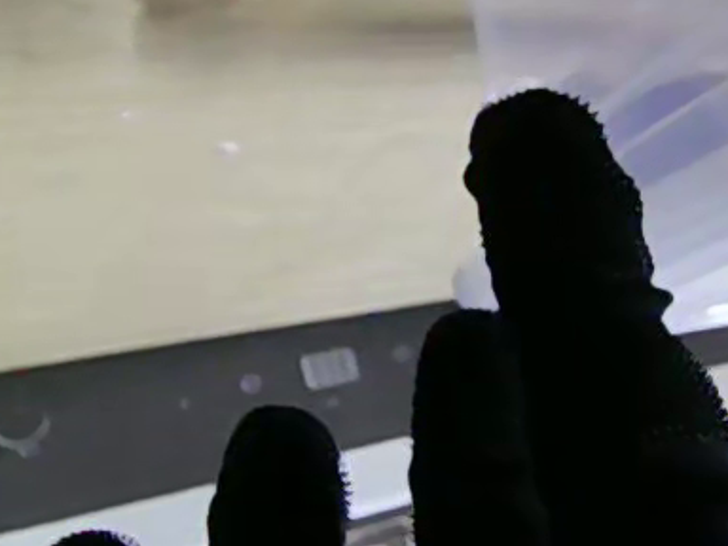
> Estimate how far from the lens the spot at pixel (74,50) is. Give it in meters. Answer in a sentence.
Looking through the camera, the spot at pixel (74,50) is about 0.204m away.
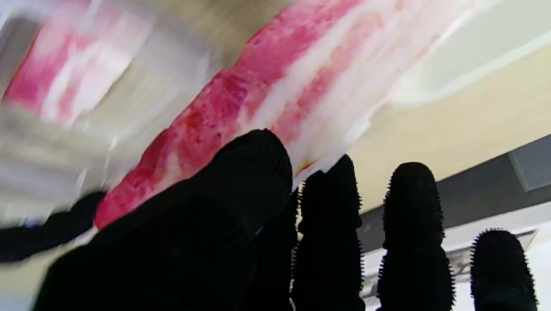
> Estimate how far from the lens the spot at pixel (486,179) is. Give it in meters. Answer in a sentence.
Looking through the camera, the spot at pixel (486,179) is about 0.468m away.
